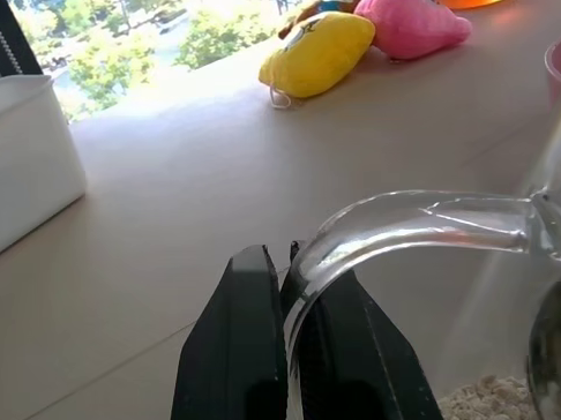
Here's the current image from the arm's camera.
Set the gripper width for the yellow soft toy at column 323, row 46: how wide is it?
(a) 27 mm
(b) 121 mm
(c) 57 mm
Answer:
c
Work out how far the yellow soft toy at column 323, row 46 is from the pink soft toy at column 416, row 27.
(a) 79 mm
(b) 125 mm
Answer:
a
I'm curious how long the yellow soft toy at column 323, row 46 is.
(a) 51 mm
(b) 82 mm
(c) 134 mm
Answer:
b
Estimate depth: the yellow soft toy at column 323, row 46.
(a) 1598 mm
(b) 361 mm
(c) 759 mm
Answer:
b
